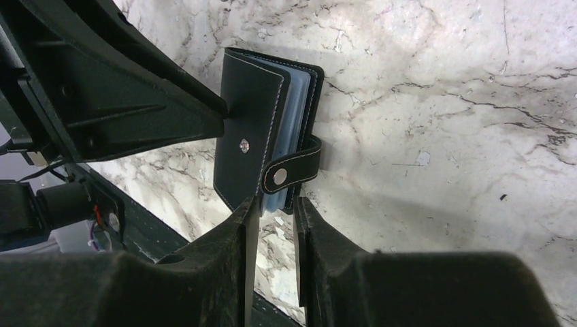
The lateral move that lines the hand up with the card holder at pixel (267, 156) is 0.6 cm left.
